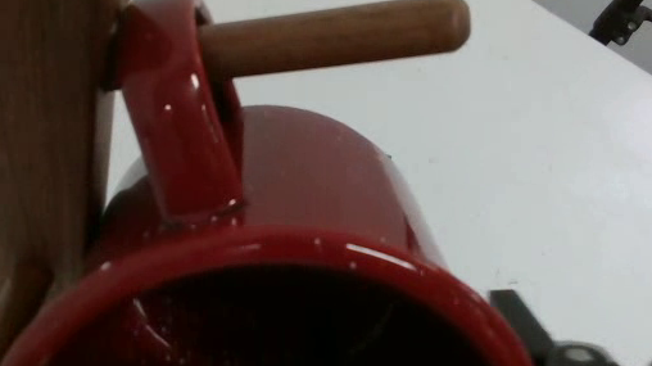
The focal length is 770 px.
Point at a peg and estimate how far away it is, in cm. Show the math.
Location: (349, 31)
Edges: (204, 55), (470, 19)
Size in the image = √((470 − 204)² + (55 − 19)²) = 268 px
Real size ≈ 4.3 cm
Distance = focal length × real size / size in the image = 770 × 4.3 / 268 = 12.4 cm
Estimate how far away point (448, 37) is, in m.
0.119
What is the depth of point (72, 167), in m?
0.158
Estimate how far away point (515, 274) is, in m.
0.461
